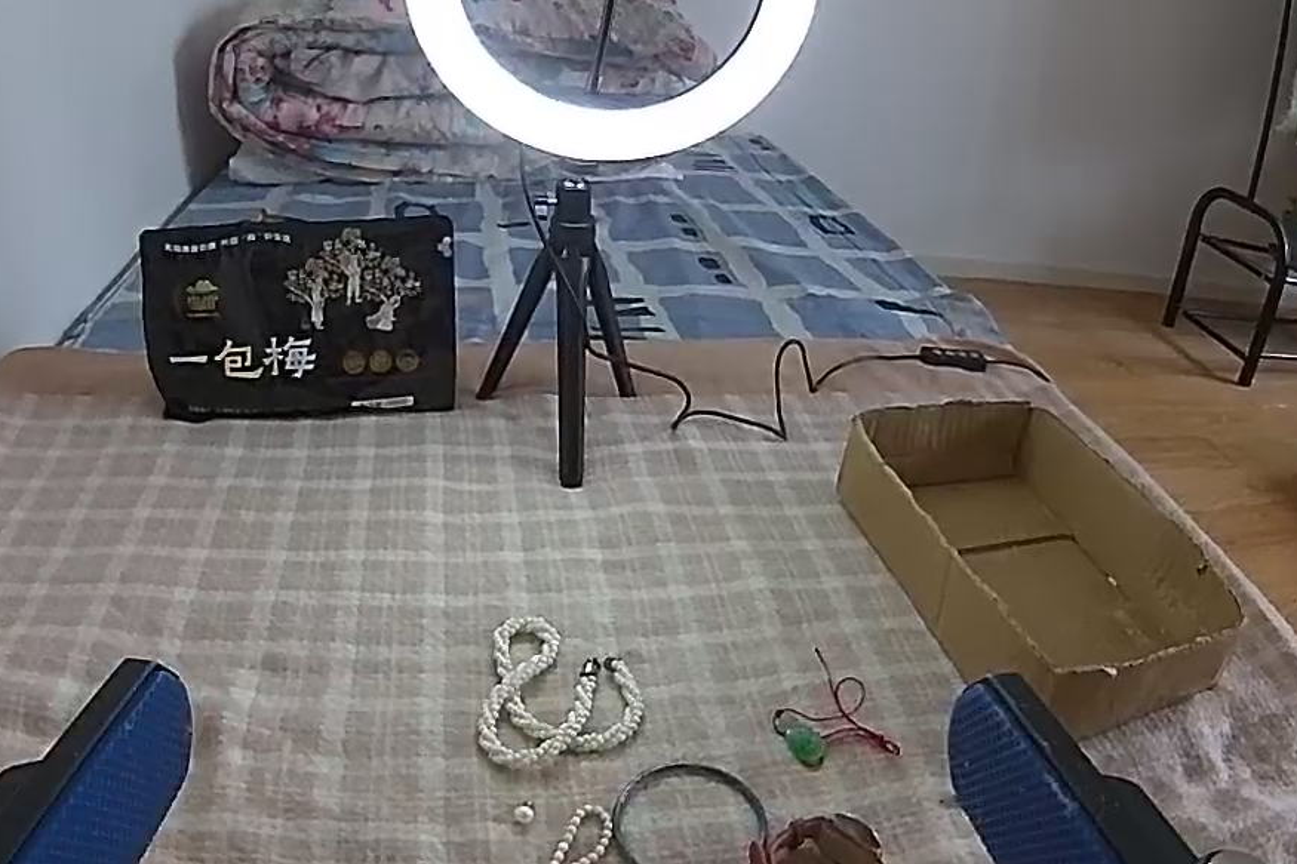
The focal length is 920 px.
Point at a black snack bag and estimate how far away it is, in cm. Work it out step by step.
Location: (266, 317)
Opposite edges: (295, 220), (302, 414)
Apparent span = √((302 − 295)² + (414 − 220)²) = 194 px
Real span ≈ 14.4 cm
Depth = focal length × real span / apparent span = 920 × 14.4 / 194 = 68.3 cm
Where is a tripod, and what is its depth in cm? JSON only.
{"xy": [571, 257], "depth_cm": 62.2}
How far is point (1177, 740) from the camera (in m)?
0.407
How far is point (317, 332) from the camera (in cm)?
65.5
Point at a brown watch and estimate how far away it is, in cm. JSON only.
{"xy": [842, 839], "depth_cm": 35.7}
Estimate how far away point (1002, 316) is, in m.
1.855
